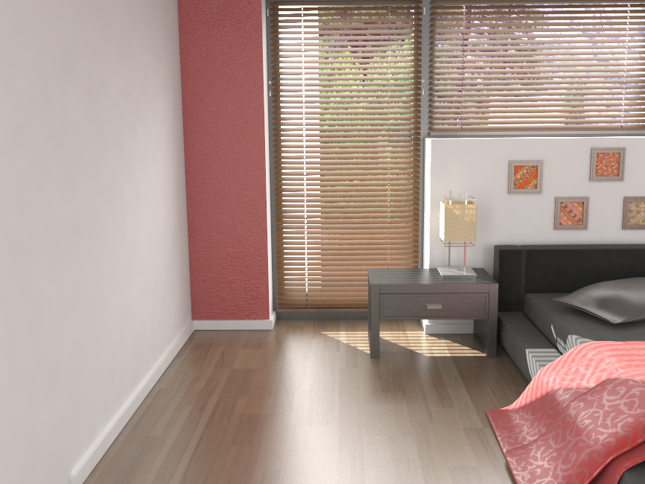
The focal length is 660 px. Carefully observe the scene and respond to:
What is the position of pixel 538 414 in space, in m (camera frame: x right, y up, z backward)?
(0.89, -0.71, -2.73)

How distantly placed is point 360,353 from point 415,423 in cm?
92

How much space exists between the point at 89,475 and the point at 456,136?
9.44 feet

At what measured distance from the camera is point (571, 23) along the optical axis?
13.2 feet

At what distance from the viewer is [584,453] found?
2.25 metres

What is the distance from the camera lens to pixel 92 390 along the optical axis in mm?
2596

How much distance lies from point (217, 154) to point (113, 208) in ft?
4.33

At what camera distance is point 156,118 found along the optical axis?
3.48 meters

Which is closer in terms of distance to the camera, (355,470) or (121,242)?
(355,470)

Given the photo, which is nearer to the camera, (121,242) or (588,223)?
(121,242)

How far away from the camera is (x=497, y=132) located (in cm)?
415

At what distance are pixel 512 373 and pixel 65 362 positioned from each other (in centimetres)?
220

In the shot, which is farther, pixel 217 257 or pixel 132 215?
pixel 217 257

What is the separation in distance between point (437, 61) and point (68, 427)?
2.96m

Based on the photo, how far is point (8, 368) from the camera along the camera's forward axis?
1.95m

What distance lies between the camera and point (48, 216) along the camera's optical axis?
2.21 m

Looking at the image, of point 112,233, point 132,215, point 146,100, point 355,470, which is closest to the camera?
point 355,470

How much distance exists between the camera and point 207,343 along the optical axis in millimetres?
3981

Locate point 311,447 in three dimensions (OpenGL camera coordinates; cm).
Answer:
(-4, -83, -269)

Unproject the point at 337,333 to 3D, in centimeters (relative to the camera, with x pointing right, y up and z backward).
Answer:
(10, -57, -414)

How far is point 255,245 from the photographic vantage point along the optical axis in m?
4.16

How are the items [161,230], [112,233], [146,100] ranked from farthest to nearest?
[161,230]
[146,100]
[112,233]

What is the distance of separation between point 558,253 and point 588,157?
0.61 m
